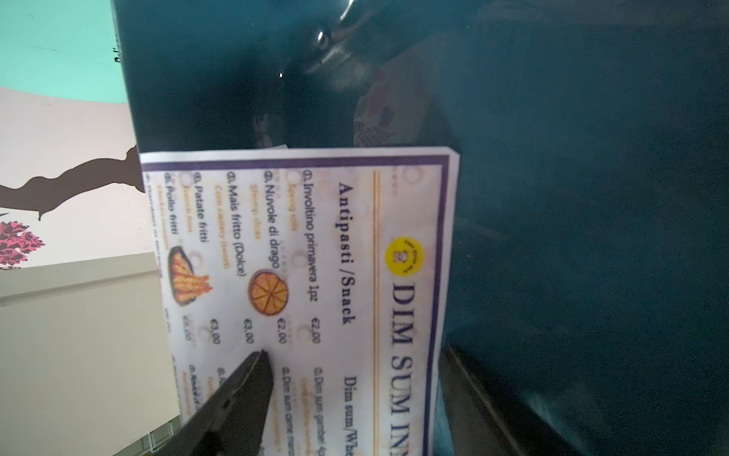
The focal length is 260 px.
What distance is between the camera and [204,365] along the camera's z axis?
97mm

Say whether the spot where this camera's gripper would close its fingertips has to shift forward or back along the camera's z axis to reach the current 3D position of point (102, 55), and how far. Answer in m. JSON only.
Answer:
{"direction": "forward", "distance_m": 0.181}

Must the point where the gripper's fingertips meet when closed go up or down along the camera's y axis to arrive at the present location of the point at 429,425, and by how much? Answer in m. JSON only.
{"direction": "down", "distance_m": 0.022}

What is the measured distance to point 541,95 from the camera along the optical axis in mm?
62

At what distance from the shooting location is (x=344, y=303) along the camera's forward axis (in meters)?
0.088

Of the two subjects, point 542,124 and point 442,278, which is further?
point 442,278

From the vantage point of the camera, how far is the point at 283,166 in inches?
3.10

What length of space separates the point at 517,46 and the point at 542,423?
85 mm

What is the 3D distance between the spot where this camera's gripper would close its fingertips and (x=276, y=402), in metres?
0.033

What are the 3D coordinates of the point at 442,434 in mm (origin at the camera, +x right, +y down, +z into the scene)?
(33, 77, 97)

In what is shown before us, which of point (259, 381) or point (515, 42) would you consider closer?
point (515, 42)

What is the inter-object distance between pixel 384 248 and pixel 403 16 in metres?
0.065

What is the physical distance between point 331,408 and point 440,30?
0.123 meters

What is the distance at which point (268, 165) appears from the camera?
79 mm

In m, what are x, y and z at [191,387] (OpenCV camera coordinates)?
(-0.065, 0.062, 0.101)

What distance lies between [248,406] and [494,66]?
0.114m

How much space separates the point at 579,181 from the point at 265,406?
0.113 metres

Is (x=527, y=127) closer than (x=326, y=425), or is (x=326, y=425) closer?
(x=527, y=127)

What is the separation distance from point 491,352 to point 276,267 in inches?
2.89

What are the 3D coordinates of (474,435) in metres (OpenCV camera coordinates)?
(0.034, 0.058, 0.073)

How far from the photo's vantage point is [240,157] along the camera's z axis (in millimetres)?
79

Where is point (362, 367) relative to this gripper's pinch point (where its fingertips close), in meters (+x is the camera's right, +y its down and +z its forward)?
(0.002, -0.001, -0.003)

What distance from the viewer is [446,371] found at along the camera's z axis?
0.088 metres

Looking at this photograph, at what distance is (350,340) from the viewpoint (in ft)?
0.297

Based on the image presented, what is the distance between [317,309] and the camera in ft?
0.290
